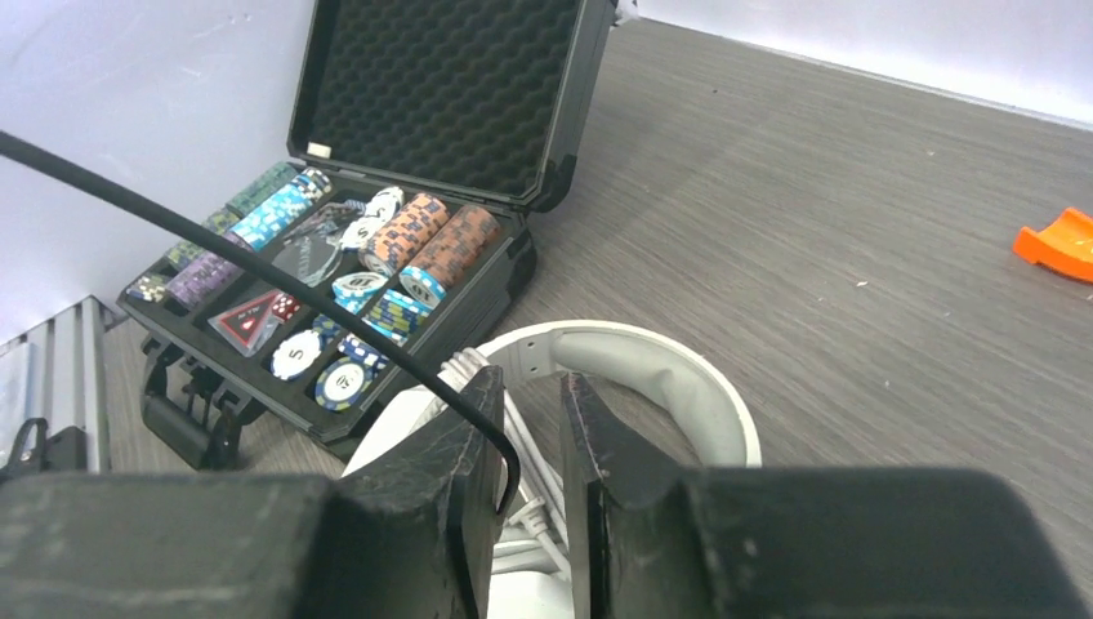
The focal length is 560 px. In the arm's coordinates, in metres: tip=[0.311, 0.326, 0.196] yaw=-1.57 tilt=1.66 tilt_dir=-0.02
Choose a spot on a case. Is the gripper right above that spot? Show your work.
Case: at (445, 90)
Where the gripper would land: (618, 604)
Gap right in the picture ≈ -0.100 m
Gap up in the picture ≈ 0.397 m
Picture right, in the arm's axes = (cos(yaw), sin(yaw)) = (cos(-1.57), sin(-1.57)) = (0.001, -1.000)
Picture up, in the arm's axes = (-sin(yaw), cos(yaw)) = (1.000, 0.001)
Move = gap right × picture right + gap up × picture up = -0.100 × (0.001, -1.000) + 0.397 × (1.000, 0.001) = (0.397, 0.100) m
New position = tip + move = (0.311, 0.326) + (0.397, 0.100) = (0.708, 0.426) m
Distance to move = √(0.397² + 0.100²) = 0.409 m
Lined up (within 0.02 m)? 0.409 ≥ 0.02, so no
